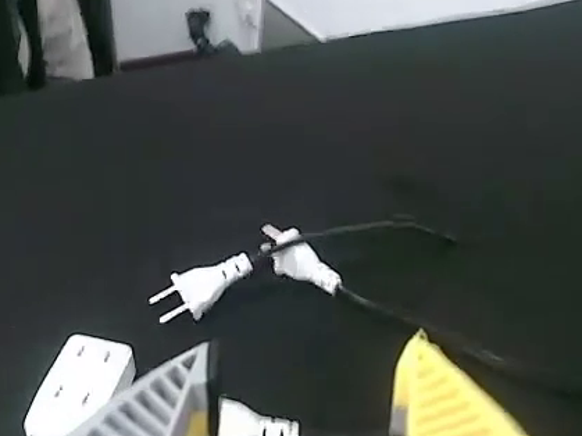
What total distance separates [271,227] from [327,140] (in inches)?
3.48

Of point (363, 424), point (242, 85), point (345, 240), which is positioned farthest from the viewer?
point (242, 85)

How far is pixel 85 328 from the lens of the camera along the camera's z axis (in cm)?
28.9

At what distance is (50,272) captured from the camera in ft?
1.020

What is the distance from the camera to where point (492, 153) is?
0.415 metres

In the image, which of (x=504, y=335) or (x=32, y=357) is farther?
(x=504, y=335)

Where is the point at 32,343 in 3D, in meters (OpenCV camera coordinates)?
(-0.118, 0.058, 0.281)

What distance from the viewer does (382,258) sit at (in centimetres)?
33.9

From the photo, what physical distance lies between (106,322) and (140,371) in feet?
0.106

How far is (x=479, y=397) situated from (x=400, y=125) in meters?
0.340

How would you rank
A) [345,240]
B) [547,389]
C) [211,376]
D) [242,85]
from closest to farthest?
[211,376], [547,389], [345,240], [242,85]

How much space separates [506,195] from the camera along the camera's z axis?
15.19 inches

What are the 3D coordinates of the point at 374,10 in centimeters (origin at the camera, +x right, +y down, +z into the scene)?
(15.2, -38.1, 120.2)

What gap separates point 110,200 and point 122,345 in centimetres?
9.9

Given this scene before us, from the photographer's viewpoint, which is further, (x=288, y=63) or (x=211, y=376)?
(x=288, y=63)

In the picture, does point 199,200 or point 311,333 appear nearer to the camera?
point 311,333

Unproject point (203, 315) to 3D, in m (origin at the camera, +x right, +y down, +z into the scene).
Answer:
(-0.042, 0.047, 0.301)

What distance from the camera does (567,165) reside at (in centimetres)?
41.1

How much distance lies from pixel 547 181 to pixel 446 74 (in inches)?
4.81

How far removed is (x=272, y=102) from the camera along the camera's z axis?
1.425ft

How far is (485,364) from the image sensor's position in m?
0.297

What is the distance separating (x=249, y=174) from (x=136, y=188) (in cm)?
6.7

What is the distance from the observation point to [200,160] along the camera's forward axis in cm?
38.5
